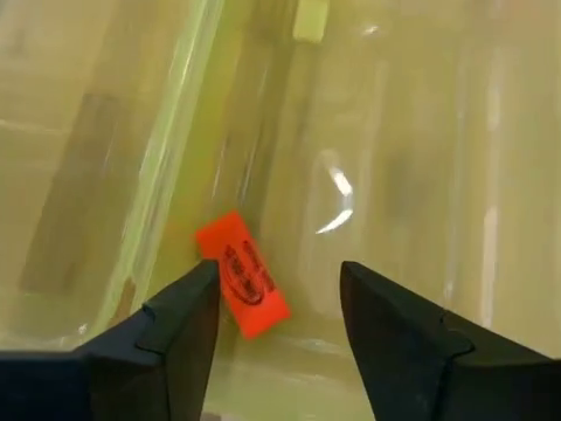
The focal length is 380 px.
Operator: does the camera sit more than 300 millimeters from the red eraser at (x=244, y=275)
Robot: No.
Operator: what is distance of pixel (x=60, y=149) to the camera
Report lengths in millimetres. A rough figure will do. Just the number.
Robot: 154
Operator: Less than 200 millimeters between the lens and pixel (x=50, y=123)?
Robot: Yes.
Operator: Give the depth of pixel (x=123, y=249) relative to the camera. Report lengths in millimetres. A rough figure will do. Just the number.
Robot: 152
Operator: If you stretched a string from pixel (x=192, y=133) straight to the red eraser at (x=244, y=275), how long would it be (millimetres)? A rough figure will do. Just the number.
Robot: 68
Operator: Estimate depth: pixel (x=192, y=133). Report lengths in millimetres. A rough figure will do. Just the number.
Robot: 170
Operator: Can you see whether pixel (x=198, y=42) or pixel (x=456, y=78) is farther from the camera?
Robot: pixel (x=456, y=78)
